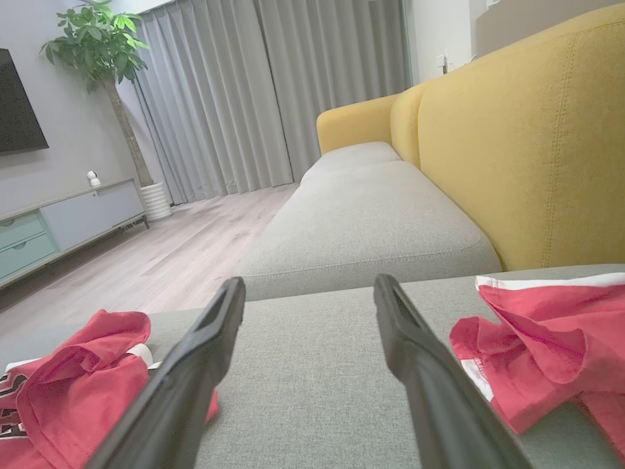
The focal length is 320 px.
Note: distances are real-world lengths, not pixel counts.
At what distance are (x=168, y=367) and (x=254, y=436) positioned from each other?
0.212m

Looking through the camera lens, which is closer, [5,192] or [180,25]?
[5,192]

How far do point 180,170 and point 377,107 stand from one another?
255.8 cm

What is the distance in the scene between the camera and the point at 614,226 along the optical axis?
471mm

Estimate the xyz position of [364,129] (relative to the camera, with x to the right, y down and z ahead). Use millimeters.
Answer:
(429, -868, 2751)

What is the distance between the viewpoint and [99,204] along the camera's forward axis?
99.80 inches

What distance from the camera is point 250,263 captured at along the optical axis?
2.346 feet

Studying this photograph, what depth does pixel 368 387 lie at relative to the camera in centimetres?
26.4

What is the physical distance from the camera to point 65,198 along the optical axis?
88.23 inches

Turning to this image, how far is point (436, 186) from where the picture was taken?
1.061 m

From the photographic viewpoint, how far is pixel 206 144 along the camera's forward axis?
12.702 feet

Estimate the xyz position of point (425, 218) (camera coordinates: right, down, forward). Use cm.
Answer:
(25.1, -3.4, 72.3)

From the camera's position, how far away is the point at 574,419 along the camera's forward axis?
0.678 ft

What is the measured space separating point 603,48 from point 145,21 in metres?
4.245

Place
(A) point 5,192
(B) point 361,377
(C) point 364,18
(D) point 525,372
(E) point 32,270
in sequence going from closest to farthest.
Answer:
(D) point 525,372 < (B) point 361,377 < (E) point 32,270 < (A) point 5,192 < (C) point 364,18

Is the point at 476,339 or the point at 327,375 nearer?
the point at 476,339

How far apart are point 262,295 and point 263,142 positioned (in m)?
3.380

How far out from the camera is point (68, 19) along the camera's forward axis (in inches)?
108.40

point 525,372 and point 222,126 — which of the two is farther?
point 222,126

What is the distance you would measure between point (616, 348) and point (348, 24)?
3.782 metres

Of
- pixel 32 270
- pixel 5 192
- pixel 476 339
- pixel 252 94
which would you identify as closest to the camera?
pixel 476 339

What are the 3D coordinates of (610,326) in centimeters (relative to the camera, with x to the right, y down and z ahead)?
(21.1, 6.5, 21.9)

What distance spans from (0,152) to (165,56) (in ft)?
6.841
